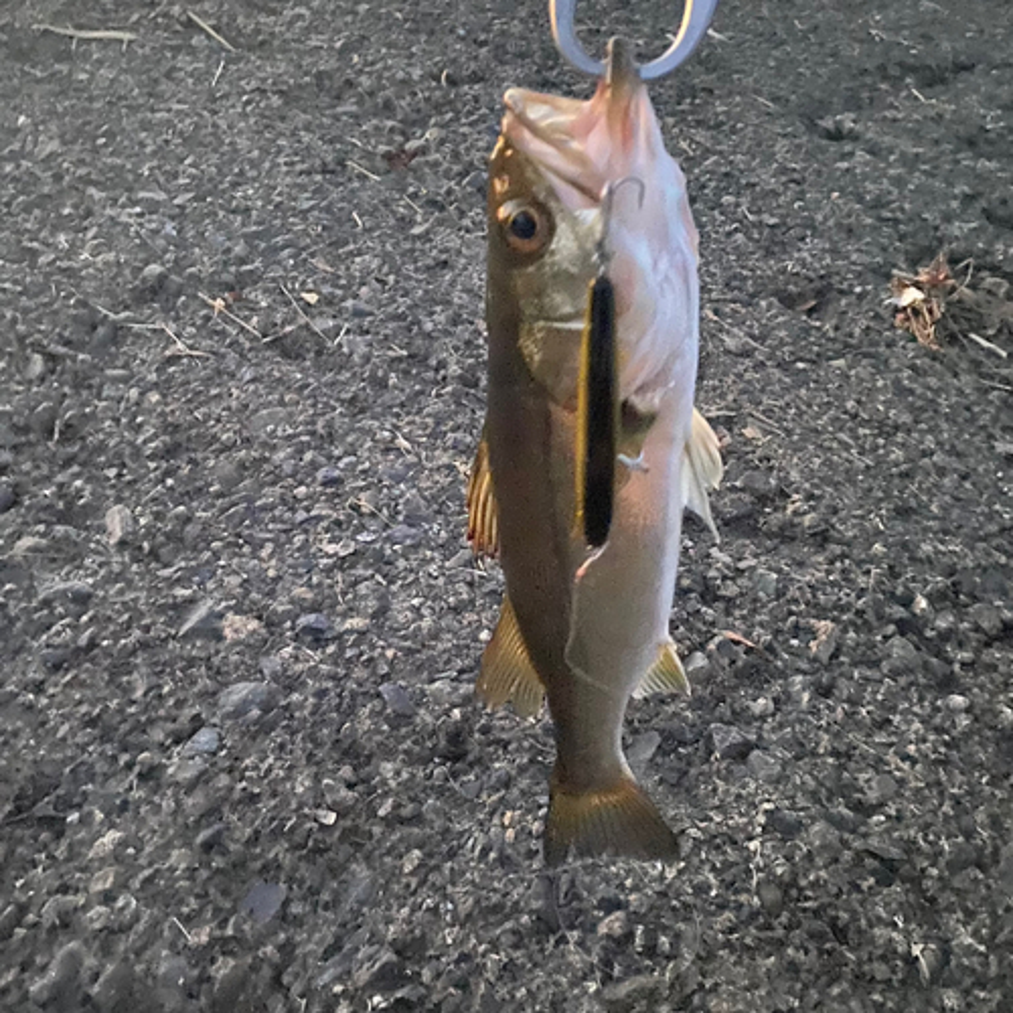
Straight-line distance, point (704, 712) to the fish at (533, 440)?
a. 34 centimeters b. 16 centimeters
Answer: a. 34 centimeters
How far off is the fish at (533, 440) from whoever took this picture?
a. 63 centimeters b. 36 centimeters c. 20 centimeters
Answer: a. 63 centimeters
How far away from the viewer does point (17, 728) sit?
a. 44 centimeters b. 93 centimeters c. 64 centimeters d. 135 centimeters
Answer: b. 93 centimeters
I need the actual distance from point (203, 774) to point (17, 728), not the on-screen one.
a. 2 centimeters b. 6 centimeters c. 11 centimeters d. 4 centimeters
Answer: c. 11 centimeters
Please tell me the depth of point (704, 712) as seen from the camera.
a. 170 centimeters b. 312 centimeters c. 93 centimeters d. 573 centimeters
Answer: c. 93 centimeters
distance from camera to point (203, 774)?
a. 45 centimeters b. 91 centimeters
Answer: b. 91 centimeters
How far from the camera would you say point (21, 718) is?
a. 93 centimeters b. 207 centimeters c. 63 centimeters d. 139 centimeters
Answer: a. 93 centimeters
